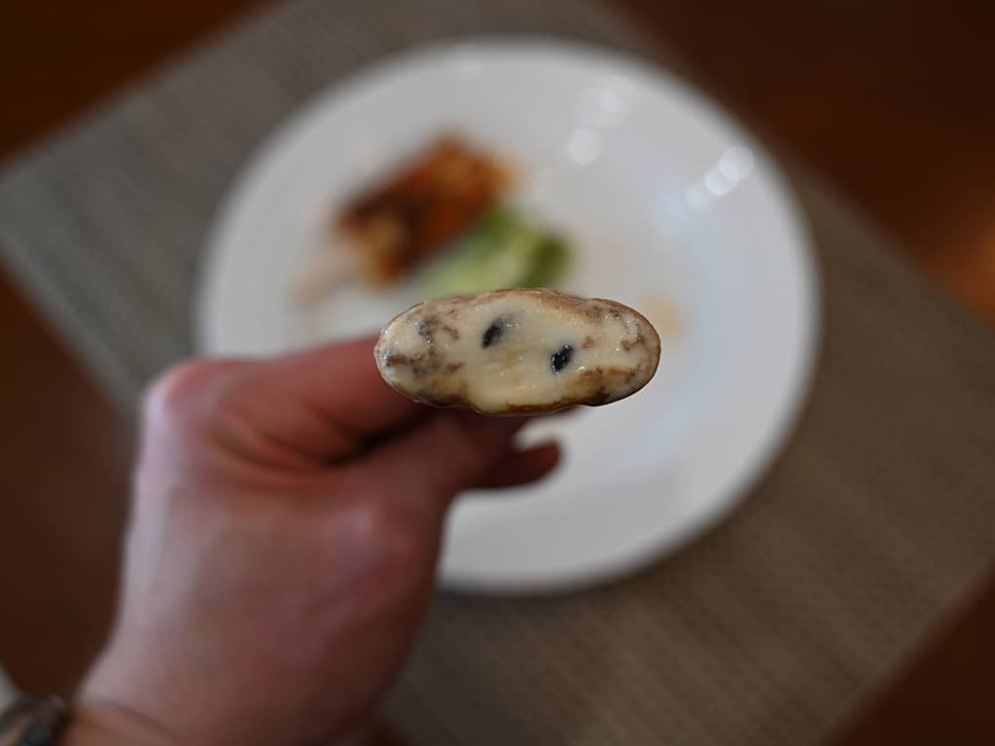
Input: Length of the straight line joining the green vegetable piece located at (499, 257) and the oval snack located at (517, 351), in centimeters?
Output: 26cm.
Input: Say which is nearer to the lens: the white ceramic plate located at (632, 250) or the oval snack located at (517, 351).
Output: The oval snack.
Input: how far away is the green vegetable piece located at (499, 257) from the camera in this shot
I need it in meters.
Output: 0.53m.
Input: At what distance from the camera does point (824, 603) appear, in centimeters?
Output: 48cm.
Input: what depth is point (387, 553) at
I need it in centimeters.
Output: 35cm.
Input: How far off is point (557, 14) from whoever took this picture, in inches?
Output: 24in.
